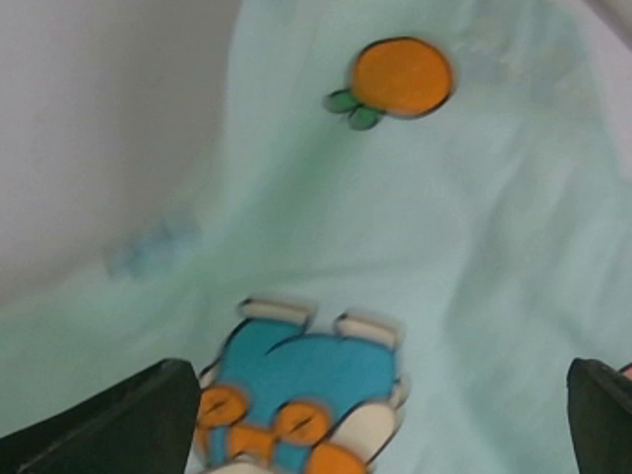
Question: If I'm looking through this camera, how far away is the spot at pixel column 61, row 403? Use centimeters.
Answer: 20.3 centimeters

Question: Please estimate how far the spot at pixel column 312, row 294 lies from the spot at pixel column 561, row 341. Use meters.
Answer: 0.100 meters

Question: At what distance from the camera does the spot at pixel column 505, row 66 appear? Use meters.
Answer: 0.259 meters

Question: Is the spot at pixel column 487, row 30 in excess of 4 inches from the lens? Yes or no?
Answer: yes

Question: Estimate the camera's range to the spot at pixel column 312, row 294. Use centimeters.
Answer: 22.8 centimeters

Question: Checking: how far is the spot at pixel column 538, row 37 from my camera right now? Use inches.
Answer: 10.4 inches

